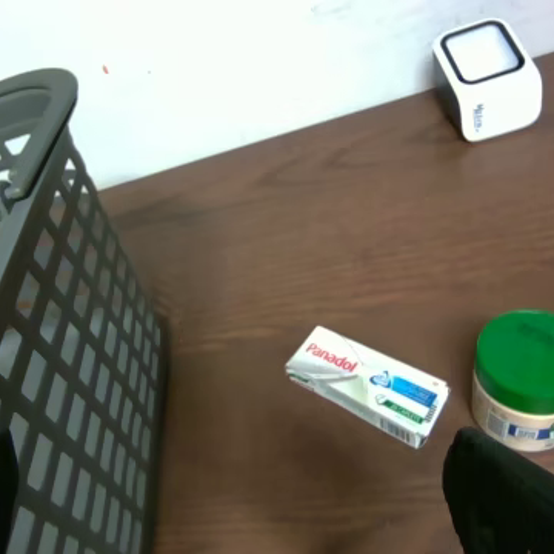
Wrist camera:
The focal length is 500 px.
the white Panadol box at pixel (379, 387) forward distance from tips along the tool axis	238 millimetres.
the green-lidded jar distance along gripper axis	181 millimetres.
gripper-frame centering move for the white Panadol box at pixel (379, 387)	114 millimetres right / 174 millimetres down.
